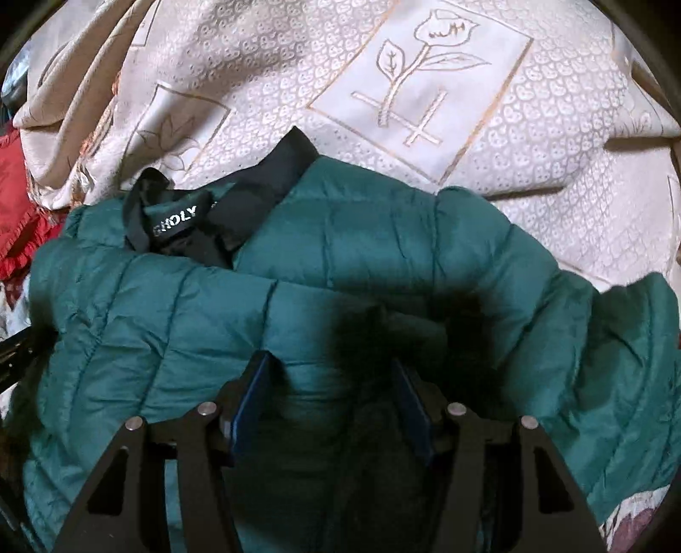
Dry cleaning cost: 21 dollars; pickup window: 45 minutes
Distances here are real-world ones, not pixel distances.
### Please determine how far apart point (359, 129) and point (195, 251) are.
13.4 cm

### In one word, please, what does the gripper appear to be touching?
Jacket

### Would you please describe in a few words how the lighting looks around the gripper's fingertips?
Dim, with dark shadows

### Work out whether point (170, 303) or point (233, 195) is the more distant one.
point (233, 195)

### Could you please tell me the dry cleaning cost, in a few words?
21 dollars

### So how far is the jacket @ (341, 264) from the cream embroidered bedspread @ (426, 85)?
14.2 cm

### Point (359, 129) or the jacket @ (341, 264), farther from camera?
point (359, 129)

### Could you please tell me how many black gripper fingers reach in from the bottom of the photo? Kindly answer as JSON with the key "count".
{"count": 2}

